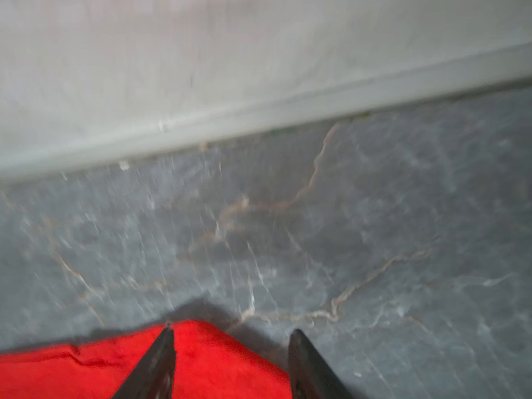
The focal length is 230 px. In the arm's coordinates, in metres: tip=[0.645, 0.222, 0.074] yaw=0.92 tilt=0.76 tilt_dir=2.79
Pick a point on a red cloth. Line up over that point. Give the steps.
Red cloth: pixel (64, 378)
Going straight down, the gripper lands at: (253, 315)
Offset right in the image ≈ -0.139 m
Offset up in the image ≈ -0.045 m
Image right, in the arm's axes = (cos(yaw), sin(yaw)) = (cos(0.92), sin(0.92)) = (0.606, 0.796)
Image up, in the arm's axes = (-sin(yaw), cos(yaw)) = (-0.796, 0.606)
Move = offset right · image right + offset up · image up = -0.139 · (0.606, 0.796) + (-0.045) · (-0.796, 0.606) = (-0.048, -0.138) m
New position = tip + move = (0.645, 0.222) + (-0.048, -0.138) = (0.597, 0.084) m
Length of the move = √((-0.048)² + (-0.138)²) = 0.146 m
Lined up to begin with (within 0.02 m)? 0.146 ≥ 0.02, so no
